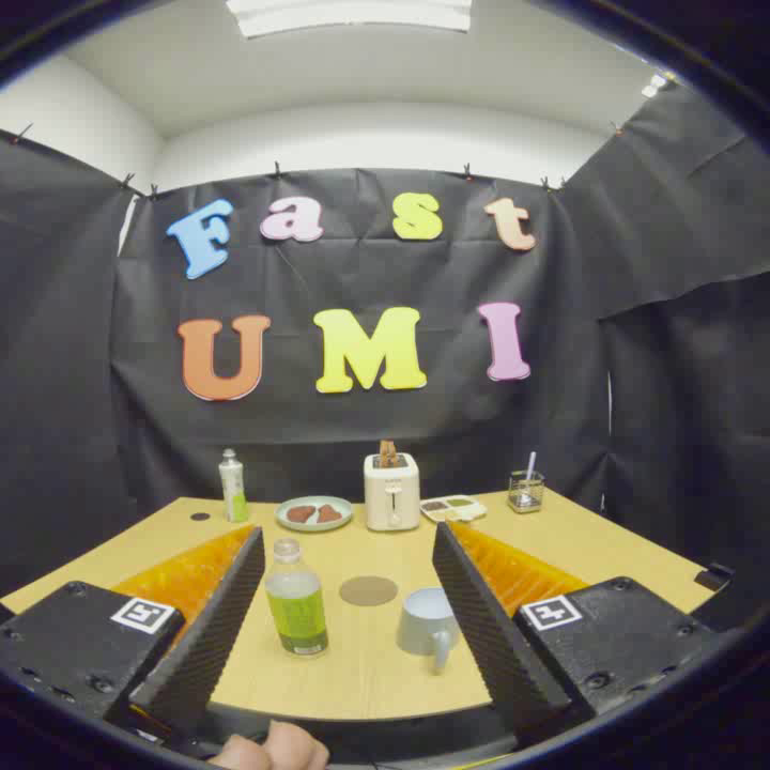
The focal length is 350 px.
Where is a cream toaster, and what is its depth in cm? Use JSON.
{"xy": [391, 491], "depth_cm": 74.0}
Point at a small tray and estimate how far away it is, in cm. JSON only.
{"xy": [455, 507], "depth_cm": 82.7}
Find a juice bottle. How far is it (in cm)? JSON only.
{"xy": [295, 600], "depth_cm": 28.7}
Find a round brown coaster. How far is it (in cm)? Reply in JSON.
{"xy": [370, 589], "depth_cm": 47.9}
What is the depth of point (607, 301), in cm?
97.7
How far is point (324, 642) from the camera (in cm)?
30.6
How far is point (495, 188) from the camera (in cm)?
114.1
